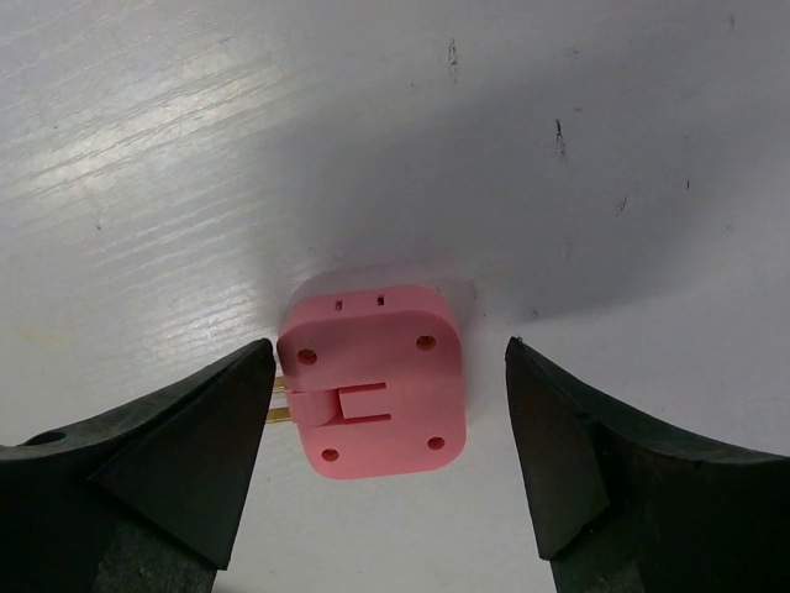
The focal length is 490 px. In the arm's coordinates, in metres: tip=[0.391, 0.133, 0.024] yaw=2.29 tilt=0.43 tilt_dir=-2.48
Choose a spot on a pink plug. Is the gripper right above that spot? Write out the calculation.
Pink plug: at (368, 357)
Going straight down, the gripper lands at: (387, 354)
Offset right in the picture ≈ -0.006 m
Offset up in the picture ≈ 0.001 m
Picture right, in the arm's axes = (cos(yaw), sin(yaw)) = (cos(2.29), sin(2.29)) = (-0.659, 0.752)
Picture up, in the arm's axes = (-sin(yaw), cos(yaw)) = (-0.752, -0.659)
Move = offset right * picture right + offset up * picture up = -0.006 * (-0.659, 0.752) + 0.001 * (-0.752, -0.659) = (0.003, -0.005) m
Goal = tip + move = (0.391, 0.133) + (0.003, -0.005) = (0.394, 0.128) m
Length of the move = sqrt(0.003^2 + (-0.005)^2) = 0.006 m
Lined up (within 0.02 m)? 0.006 < 0.02, so yes
